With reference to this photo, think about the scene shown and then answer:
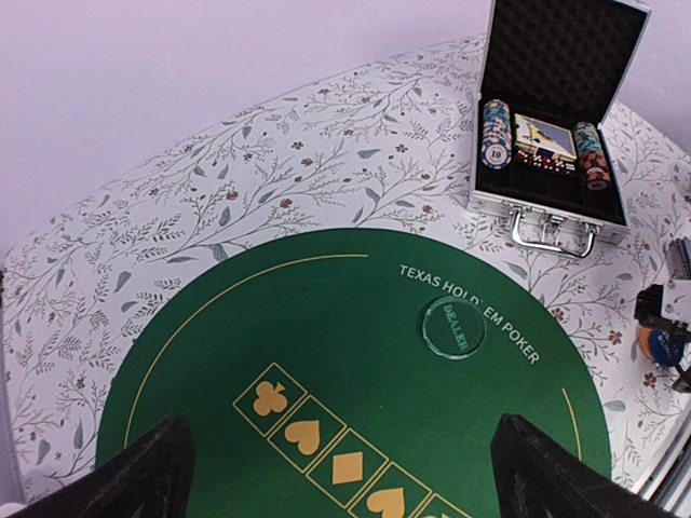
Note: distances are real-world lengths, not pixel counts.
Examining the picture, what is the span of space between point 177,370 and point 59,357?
170 millimetres

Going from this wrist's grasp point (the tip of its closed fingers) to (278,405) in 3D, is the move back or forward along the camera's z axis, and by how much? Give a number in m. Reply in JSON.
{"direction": "forward", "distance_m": 0.203}

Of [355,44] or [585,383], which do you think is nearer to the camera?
[585,383]

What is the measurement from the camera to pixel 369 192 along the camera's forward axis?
16.96 inches

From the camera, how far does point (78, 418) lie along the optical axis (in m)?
0.291

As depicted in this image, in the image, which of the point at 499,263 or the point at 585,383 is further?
the point at 499,263

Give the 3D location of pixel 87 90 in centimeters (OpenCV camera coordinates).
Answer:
(-34.0, -21.9, 37.7)

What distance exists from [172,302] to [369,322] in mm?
208

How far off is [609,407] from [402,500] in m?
0.213

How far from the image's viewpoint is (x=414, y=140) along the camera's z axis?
481mm

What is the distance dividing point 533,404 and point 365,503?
167mm

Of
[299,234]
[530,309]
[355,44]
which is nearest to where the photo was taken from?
[530,309]

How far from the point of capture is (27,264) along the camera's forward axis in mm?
411

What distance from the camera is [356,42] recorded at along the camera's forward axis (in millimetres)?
572

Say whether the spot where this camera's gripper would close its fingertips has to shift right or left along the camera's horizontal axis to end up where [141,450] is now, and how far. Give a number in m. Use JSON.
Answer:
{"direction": "left", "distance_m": 0.047}

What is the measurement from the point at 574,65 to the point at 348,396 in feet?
1.644

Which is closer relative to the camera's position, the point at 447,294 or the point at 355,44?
the point at 447,294

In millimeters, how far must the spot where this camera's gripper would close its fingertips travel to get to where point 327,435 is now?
212

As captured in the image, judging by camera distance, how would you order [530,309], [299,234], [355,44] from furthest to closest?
1. [355,44]
2. [299,234]
3. [530,309]

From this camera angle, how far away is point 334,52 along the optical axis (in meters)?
0.565

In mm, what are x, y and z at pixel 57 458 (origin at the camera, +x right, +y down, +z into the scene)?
(-298, 213, 264)

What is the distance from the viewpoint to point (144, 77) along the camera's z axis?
0.418 metres

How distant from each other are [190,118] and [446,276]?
1.434 feet

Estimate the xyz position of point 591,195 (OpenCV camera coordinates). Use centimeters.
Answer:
(31.2, -7.3, 38.6)

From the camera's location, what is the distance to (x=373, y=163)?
460mm

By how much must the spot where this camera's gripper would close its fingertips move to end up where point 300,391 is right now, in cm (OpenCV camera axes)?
(-3.6, 6.7, 21.0)

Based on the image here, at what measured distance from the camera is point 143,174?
489 millimetres
